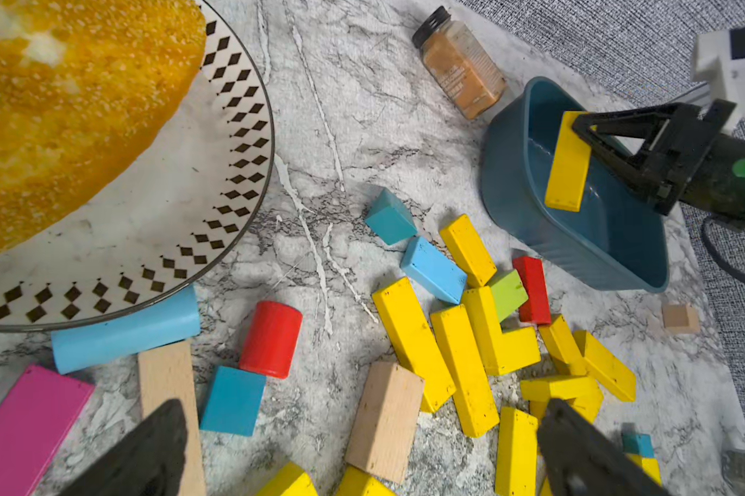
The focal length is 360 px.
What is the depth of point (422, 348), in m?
0.27
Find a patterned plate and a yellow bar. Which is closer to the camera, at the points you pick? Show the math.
Patterned plate: at (170, 215), depth ≈ 21.2 cm
Yellow bar: at (402, 315), depth ≈ 26.8 cm
Comparison: 21.2 < 26.8
Closer to the camera: patterned plate
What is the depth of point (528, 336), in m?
0.33
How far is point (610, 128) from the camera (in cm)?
31.9
